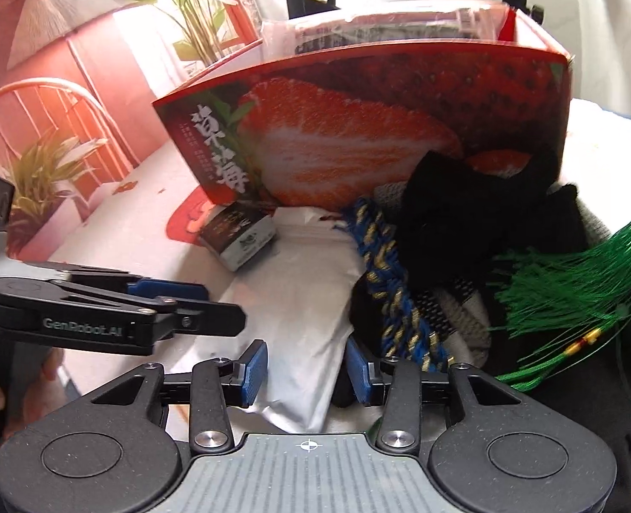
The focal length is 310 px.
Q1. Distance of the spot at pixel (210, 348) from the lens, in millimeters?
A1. Roughly 197 mm.

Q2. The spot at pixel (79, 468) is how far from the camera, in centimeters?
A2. Roughly 3.7 cm.

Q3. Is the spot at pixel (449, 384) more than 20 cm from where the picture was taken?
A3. No.

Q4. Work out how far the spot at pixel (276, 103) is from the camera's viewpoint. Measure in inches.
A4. Roughly 7.4 in.

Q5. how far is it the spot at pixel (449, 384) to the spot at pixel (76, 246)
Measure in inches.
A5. Roughly 20.5 in.

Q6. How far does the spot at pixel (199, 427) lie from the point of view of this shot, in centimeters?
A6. Roughly 5.9 cm.

